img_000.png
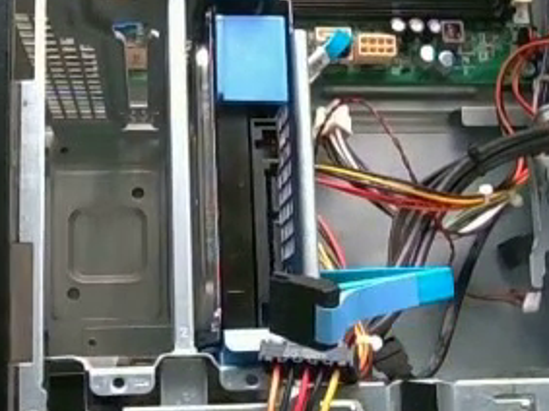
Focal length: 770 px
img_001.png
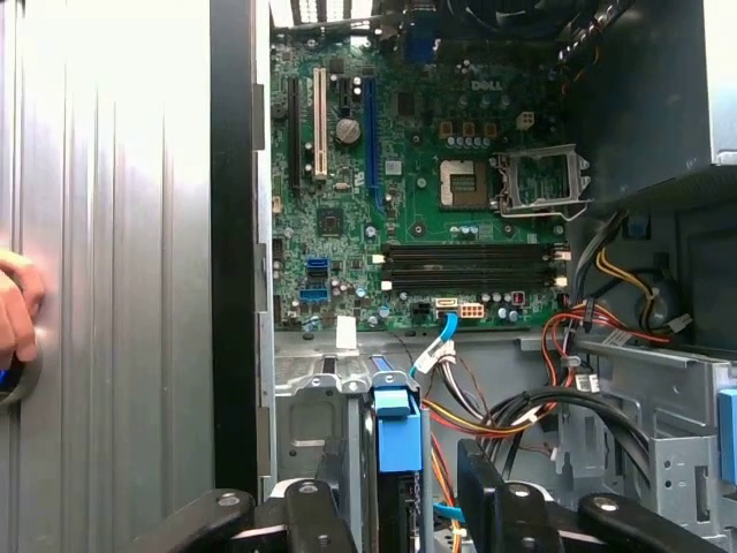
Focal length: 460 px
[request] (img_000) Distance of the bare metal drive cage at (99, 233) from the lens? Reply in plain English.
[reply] The bare metal drive cage at (99, 233) is at a depth of 35.8 cm.
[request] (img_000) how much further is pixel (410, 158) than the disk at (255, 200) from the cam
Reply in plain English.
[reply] Depth-wise, pixel (410, 158) exceeds the disk at (255, 200) by 17.0 cm.
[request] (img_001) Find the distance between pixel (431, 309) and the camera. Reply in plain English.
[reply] The distance from the camera to pixel (431, 309) comes out to 36.7 cm.
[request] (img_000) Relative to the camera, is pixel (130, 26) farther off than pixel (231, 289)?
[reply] yes
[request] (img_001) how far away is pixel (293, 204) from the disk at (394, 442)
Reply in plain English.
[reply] Straight-line distance, the disk at (394, 442) to pixel (293, 204): 21.1 cm.
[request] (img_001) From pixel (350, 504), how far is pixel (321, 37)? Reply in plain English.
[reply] Straight-line distance, pixel (350, 504) to pixel (321, 37): 34.3 cm.
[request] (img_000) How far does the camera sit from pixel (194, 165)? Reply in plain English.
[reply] From the lens, pixel (194, 165) is about 22.6 cm away.
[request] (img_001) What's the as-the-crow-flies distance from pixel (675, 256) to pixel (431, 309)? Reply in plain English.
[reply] The distance of pixel (675, 256) from pixel (431, 309) is about 22.5 cm.
